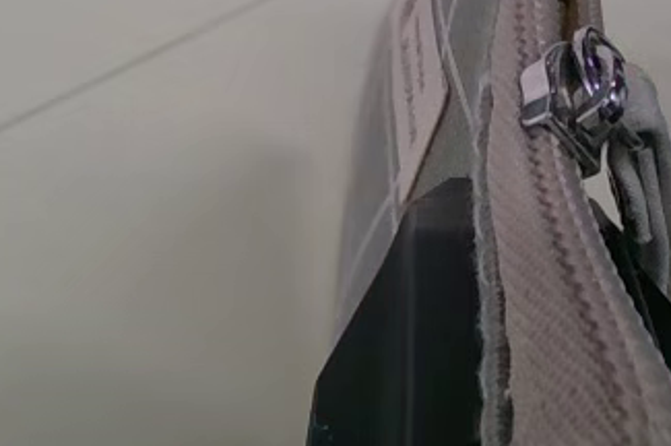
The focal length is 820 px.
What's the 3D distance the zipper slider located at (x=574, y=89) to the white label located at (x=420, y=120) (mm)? approximately 50mm
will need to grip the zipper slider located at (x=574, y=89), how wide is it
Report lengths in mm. approximately 10mm
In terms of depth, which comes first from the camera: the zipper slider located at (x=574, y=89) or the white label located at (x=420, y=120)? the zipper slider
